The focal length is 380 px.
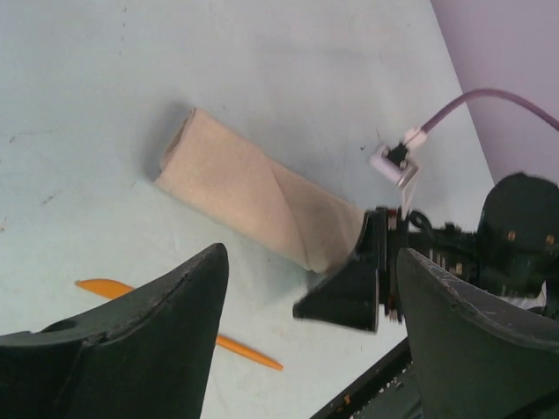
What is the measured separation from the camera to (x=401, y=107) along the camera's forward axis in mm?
585

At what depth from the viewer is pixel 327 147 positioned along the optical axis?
1.533 feet

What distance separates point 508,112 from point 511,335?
0.804 meters

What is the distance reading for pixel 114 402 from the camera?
0.071m

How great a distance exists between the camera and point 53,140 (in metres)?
0.298

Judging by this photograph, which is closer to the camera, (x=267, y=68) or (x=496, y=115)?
(x=267, y=68)

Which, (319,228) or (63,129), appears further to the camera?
(319,228)

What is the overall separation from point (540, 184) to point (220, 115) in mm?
288

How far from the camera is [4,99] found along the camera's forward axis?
28.7cm

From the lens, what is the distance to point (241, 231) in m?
0.362

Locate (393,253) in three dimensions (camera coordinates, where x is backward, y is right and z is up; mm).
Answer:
(-302, 94, -36)

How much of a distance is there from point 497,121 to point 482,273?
577 mm

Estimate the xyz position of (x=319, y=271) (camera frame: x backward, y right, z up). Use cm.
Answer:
(-39.5, 4.2, -6.5)

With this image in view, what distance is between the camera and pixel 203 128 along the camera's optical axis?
0.356 m

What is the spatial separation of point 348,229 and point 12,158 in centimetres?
30.1

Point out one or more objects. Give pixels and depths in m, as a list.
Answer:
- narrow case (248, 187): 0.368 m

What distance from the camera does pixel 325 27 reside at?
521 millimetres

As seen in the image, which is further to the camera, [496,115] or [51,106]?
[496,115]
